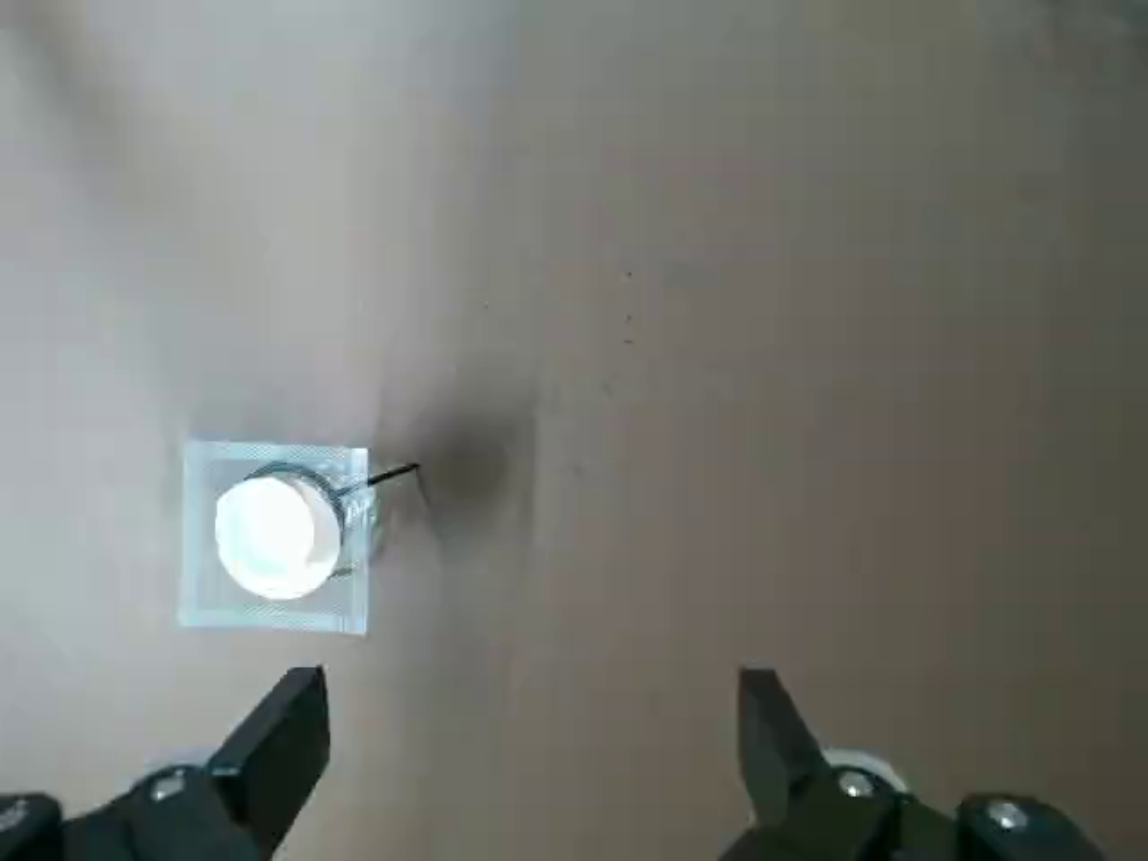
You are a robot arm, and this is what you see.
[request] open gripper how much for the crucible (cm)? Just the number.
[reply] 8.0
[request] Quick one: depth of the crucible (cm)? Just the number.
[reply] 45.2
